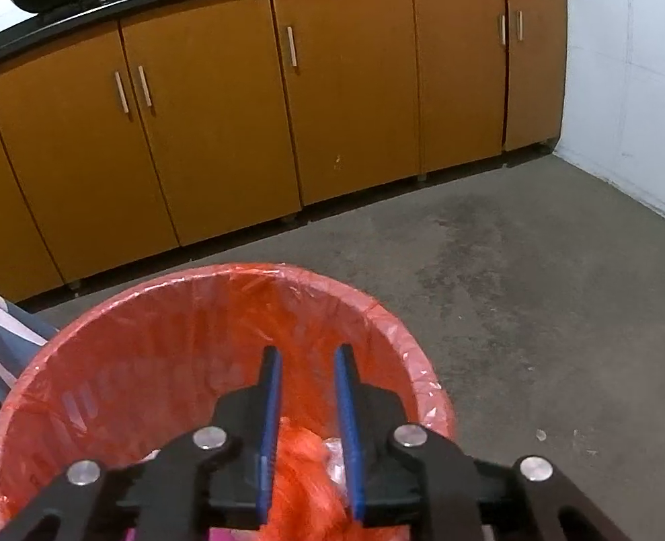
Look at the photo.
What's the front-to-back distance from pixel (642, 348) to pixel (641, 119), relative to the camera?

332 millimetres.

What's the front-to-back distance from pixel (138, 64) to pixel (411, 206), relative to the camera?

484 millimetres.

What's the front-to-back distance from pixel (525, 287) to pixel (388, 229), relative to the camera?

252 millimetres.

